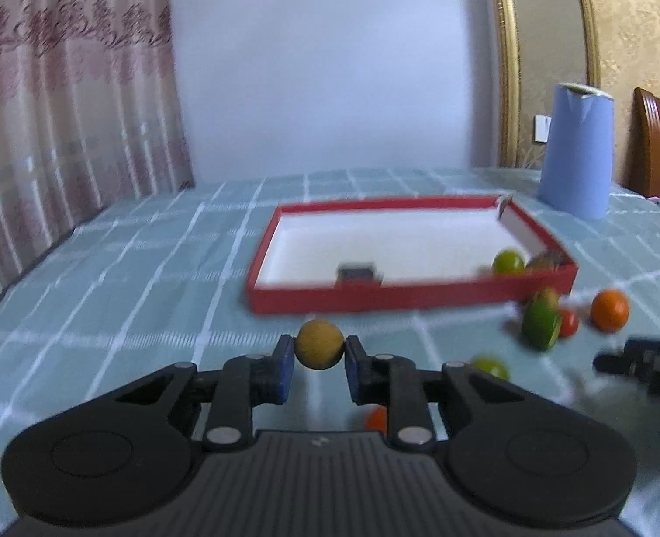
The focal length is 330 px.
deeper object, the spot at pixel [596, 241] vs the spot at pixel [474, 57]	spot at pixel [474, 57]
deeper object, the spot at pixel [182, 30] vs the spot at pixel [408, 367]	spot at pixel [182, 30]
deeper object, the spot at pixel [150, 154] vs the spot at pixel [409, 339]	spot at pixel [150, 154]
depth to the spot at pixel [59, 312] (inches)	10.8
